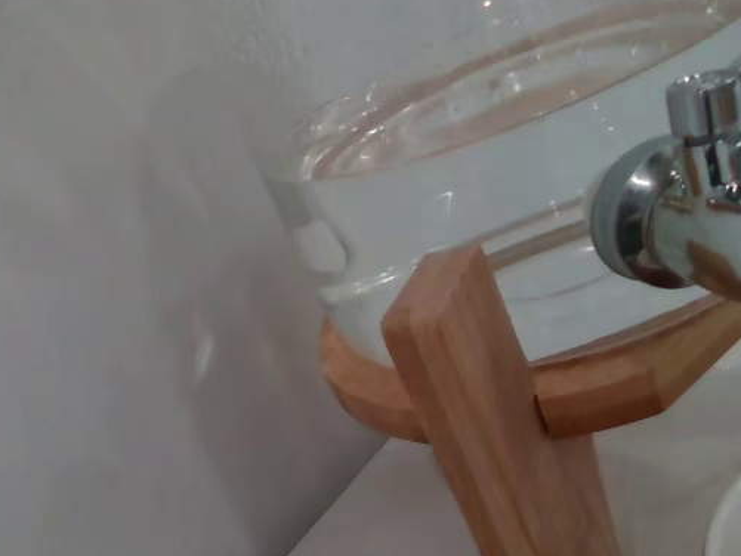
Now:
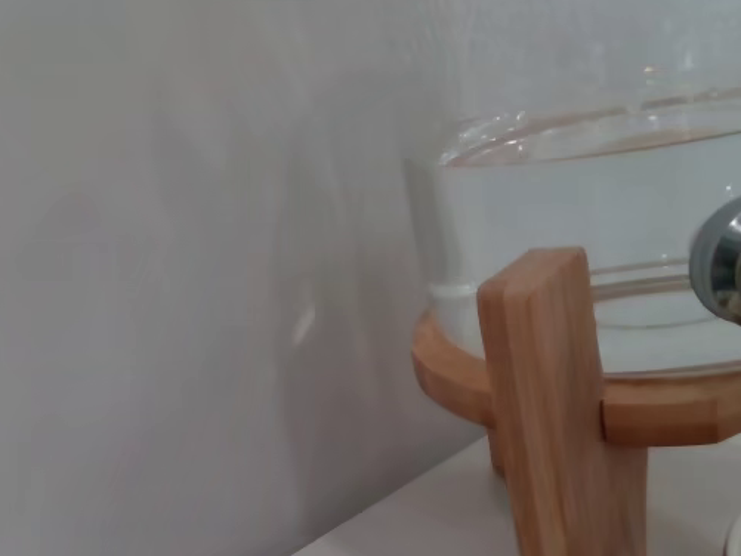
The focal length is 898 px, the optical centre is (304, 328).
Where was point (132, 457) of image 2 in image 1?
[55, 551]
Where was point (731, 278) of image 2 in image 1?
[638, 239]
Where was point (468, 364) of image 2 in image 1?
[383, 377]
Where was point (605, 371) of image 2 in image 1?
[530, 362]
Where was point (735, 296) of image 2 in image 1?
[643, 255]
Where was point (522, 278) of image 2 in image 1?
[424, 298]
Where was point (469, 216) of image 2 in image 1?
[349, 228]
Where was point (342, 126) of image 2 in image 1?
[188, 135]
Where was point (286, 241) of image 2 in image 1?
[161, 273]
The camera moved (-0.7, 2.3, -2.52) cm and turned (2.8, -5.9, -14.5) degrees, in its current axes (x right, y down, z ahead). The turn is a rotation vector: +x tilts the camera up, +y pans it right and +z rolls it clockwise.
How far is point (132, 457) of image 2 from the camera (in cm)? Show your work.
Match in image 1: (55, 551)
Lens distortion: small
Corrected for the turn = (55, 551) rotated by (-2.8, 5.9, 14.5) degrees = (97, 534)
Parallax in y = 534 − 457 = 77 px
Pixels from centre = 534 − 328 = 206 px
Depth = (focal length × move down − pixels from centre × move ahead) ÷ parallax = (898 × 2.3 − 206 × (-2.52)) ÷ 77 = (2065.4 − (-519.12)) ÷ 77 = 2584.52 ÷ 77 = 33.6 cm
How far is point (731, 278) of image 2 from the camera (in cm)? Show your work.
Match in image 1: (638, 239)
Lens distortion: small
Corrected for the turn = (638, 239) rotated by (-2.8, 5.9, 14.5) degrees = (753, 382)
Parallax in y = 382 − 278 = 104 px
Pixels from centre = 382 − 328 = 54 px
Depth = (focal length × move down − pixels from centre × move ahead) ÷ parallax = (898 × 2.3 − 54 × (-2.52)) ÷ 104 = (2065.4 − (-136.08)) ÷ 104 = 2201.48 ÷ 104 = 21.2 cm
